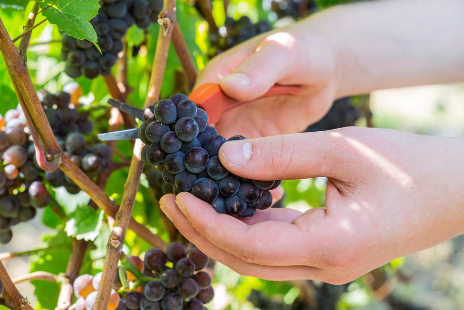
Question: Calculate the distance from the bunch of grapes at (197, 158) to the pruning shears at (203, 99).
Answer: approximately 10.5 cm

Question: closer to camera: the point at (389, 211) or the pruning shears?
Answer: the point at (389, 211)

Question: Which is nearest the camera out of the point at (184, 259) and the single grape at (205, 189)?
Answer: the single grape at (205, 189)

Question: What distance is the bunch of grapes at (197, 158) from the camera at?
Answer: approximately 41.8 cm

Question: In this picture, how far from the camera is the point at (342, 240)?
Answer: approximately 43.1 cm

